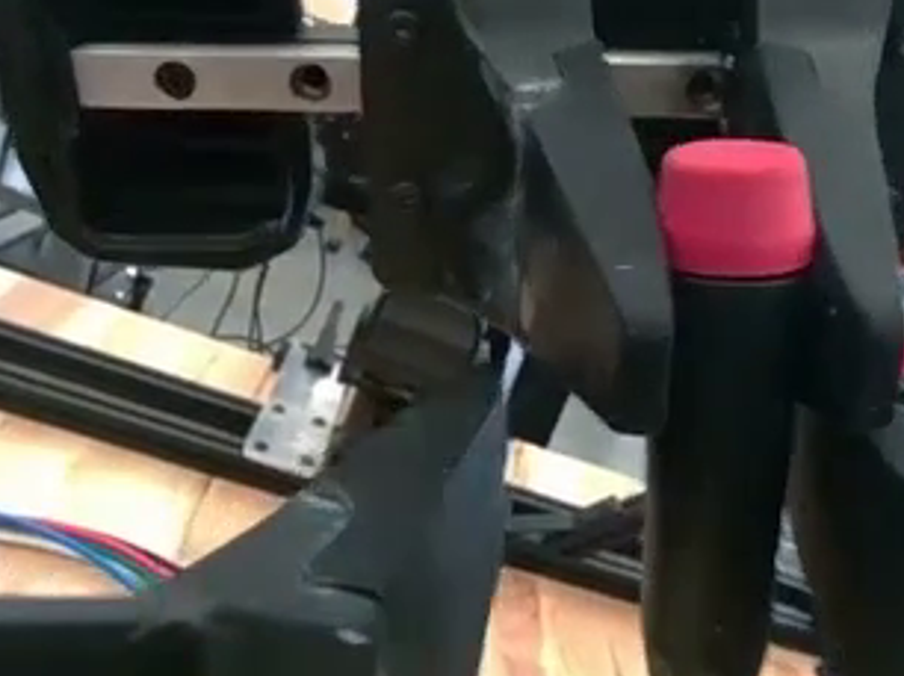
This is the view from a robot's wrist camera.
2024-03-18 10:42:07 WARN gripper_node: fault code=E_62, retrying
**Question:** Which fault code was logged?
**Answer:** The logged fault code was E_62.

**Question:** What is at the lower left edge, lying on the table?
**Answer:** Coloured wires

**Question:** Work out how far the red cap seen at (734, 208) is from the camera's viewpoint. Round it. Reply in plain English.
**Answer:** Seen from the camera, the red cap seen at (734, 208) lies at a depth of 0.08 meters.

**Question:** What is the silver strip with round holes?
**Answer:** A metal rail

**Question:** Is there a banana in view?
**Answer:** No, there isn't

